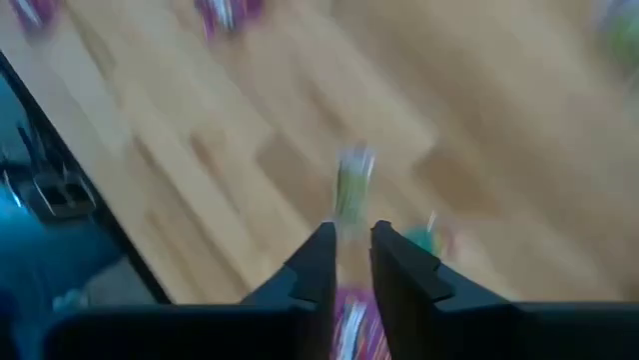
Query: How distant is the surface at (302,147) from the surface at (458,132)? [cm] Round it. Spell it out.
Result: Thirteen centimetres.
Query: Taking depth into account, what's the distance between the surface at (467,26) and the surface at (278,100)? [cm] Round it. Spell it out.
Result: Sixteen centimetres.
Query: Find the distance between the surface at (79,65) and the camera. [cm] Round it. Spell it out.
Result: Thirty-seven centimetres.
Query: What distance is there between the surface at (79,65) and the surface at (103,30)? [cm] Round it. Spell it out.
Result: Five centimetres.
